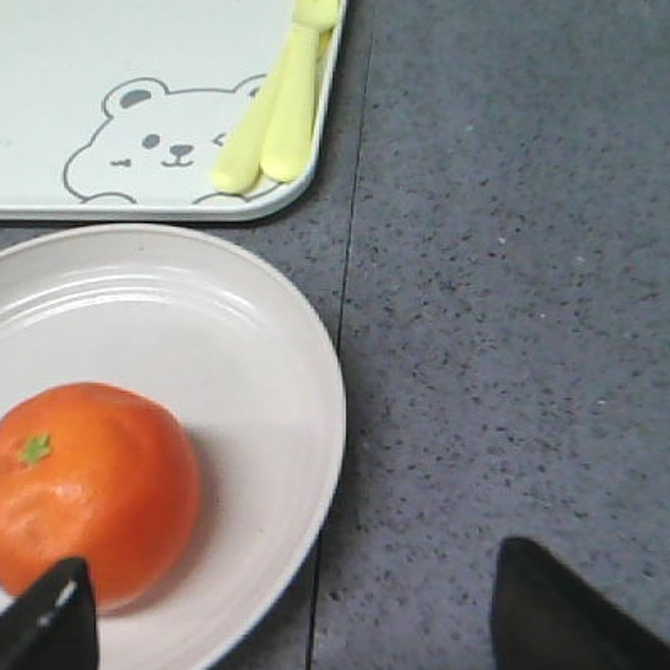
Question: Panning which way, left or right, would be a mistake if you want the plate seen at [170, 314] centred in the shot?
Answer: right

Question: Hit the plate seen at [170, 314] from its right side, as seen in the image: would it move toward the picture's middle?
Answer: no

